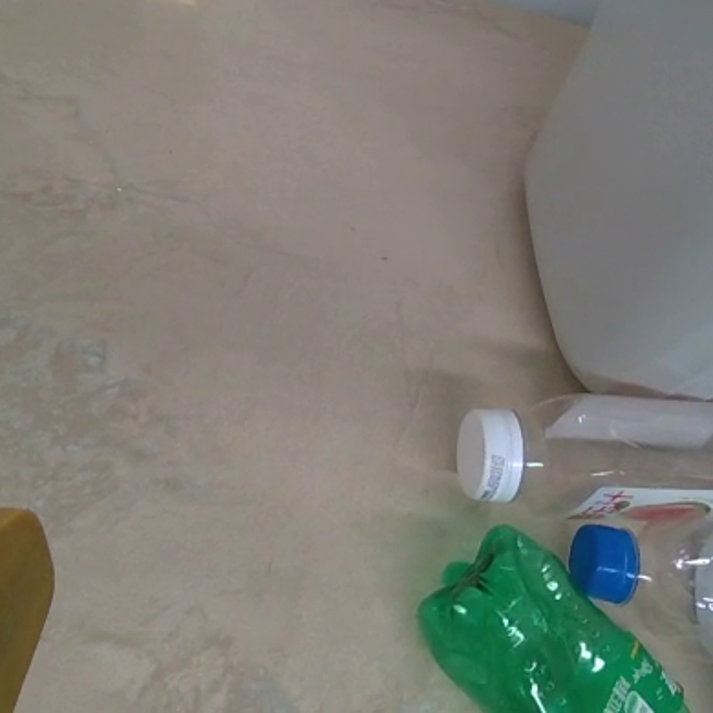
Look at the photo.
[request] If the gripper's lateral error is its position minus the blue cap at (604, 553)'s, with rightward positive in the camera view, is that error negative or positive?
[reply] Negative
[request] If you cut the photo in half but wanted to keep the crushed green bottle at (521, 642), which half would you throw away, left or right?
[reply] Left
